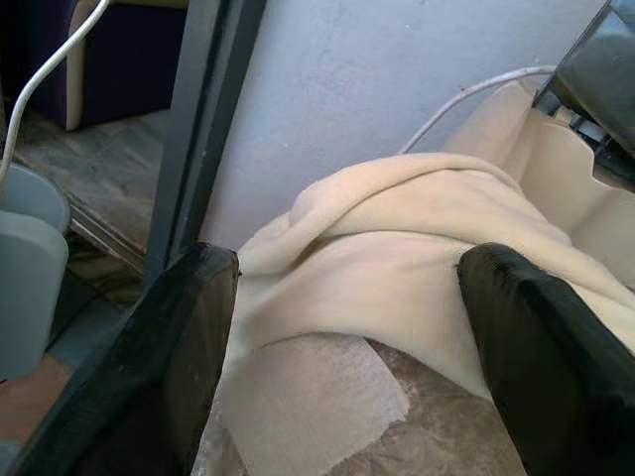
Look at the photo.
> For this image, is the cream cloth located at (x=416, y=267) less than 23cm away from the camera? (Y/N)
Y
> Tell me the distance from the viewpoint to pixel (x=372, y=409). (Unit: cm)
9.0cm
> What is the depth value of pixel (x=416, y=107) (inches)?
19.9in
